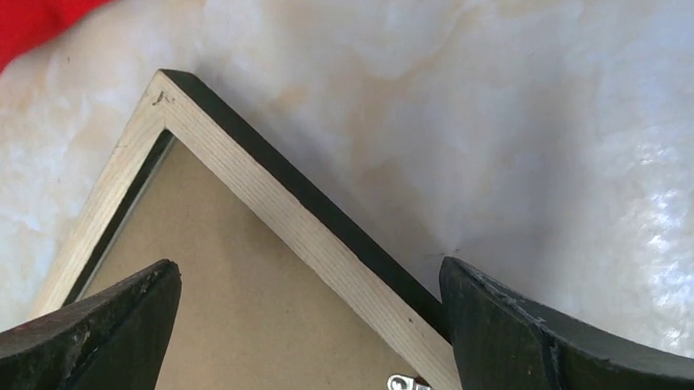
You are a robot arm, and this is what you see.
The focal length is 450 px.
To grasp the metal clip, the jaws have to slide right.
